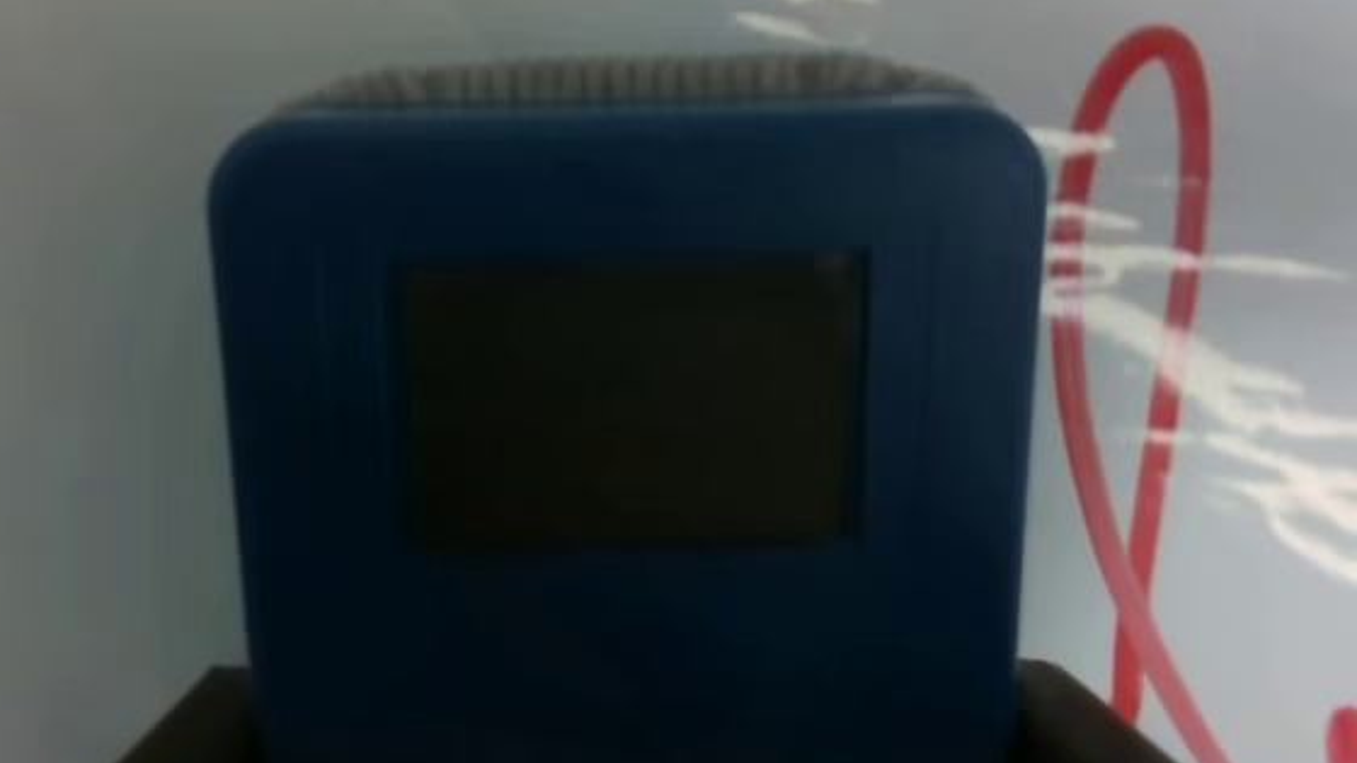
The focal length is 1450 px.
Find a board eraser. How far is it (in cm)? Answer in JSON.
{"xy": [631, 514], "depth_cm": 10.7}
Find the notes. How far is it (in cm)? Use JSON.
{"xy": [1157, 468], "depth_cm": 13.9}
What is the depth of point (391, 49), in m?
0.133
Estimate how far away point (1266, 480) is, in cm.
13.9
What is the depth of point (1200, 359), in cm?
13.7
